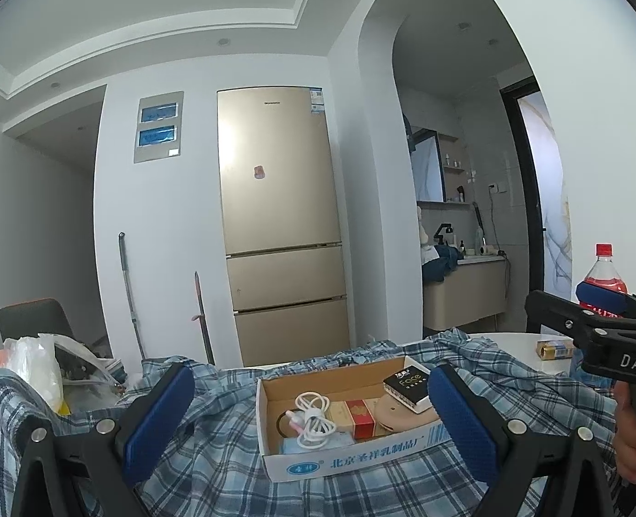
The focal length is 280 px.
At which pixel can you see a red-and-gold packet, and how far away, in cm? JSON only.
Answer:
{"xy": [359, 417], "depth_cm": 28.6}

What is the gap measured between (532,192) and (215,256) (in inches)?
87.35

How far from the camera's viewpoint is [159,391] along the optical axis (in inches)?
3.10

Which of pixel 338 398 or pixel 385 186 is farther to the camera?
pixel 385 186

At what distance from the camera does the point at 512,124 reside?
159.4 centimetres

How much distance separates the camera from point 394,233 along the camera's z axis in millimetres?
1449

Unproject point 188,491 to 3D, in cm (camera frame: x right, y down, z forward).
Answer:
(-13.0, 22.8, 18.5)

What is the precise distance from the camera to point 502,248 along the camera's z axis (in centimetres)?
189.7

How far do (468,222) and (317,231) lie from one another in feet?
5.01

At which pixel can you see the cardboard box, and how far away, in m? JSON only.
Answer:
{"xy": [348, 456], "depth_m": 0.217}

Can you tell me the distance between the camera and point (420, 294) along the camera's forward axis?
4.922ft

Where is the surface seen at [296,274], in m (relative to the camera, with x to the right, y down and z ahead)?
(-0.095, 0.071, 1.237)

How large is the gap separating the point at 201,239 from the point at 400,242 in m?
1.15

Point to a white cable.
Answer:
[312, 417]

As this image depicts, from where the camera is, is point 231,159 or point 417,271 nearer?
point 231,159

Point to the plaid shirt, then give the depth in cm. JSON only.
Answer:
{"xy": [266, 502], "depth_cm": 18.1}

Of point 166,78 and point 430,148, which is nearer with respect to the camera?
point 166,78

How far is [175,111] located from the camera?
1512 mm

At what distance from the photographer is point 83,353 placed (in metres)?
0.32

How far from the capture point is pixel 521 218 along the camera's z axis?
1.69 m

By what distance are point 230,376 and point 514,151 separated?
2291 millimetres
